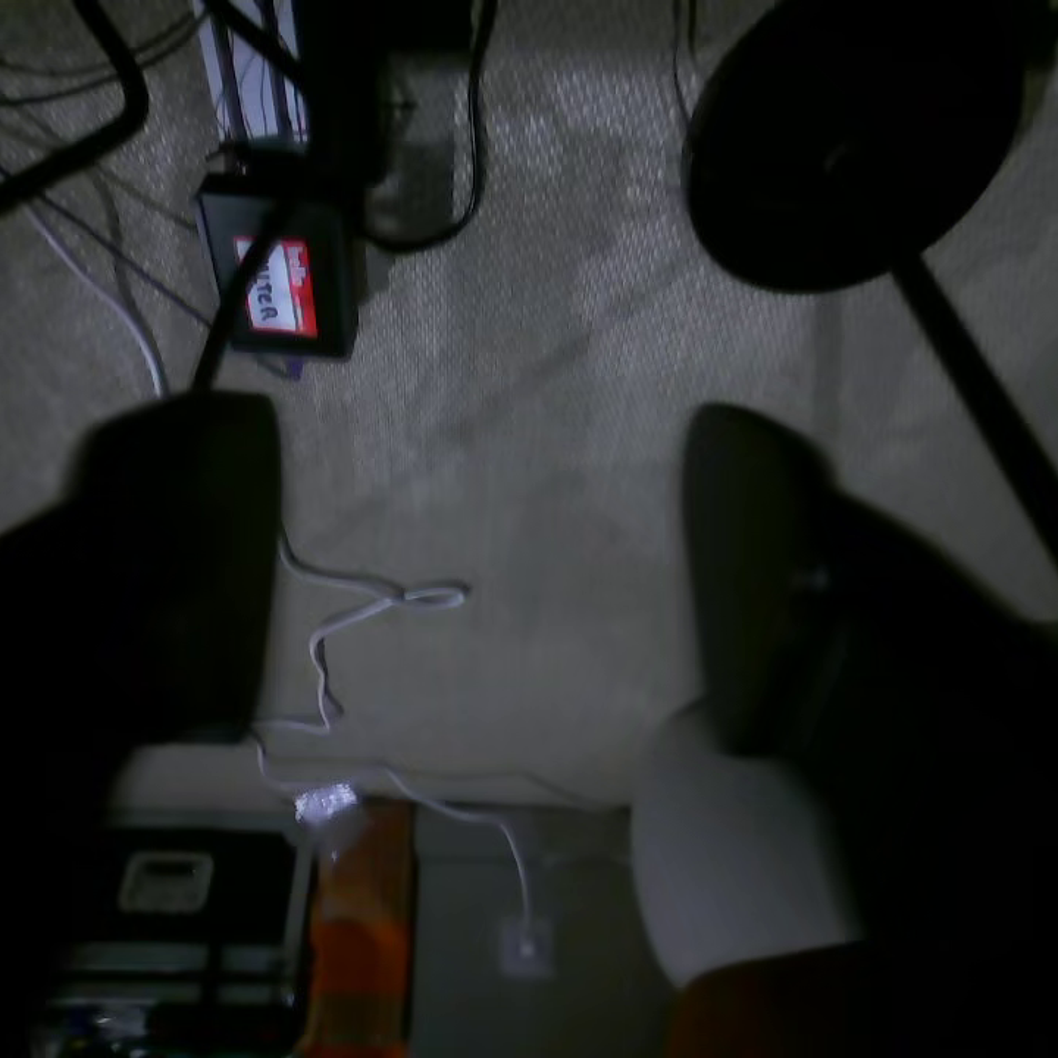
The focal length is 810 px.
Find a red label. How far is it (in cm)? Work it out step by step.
Location: (282, 313)
Edges: (282, 240), (282, 332)
Span in the image = 332 - 240 = 92 px
Actual span ≈ 7.1 cm
Depth = focal length · actual span / span in the image = 810 · 7.1 / 92 = 62.5 cm
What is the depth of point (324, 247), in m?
0.59
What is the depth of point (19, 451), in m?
0.83
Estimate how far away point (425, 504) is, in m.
0.87
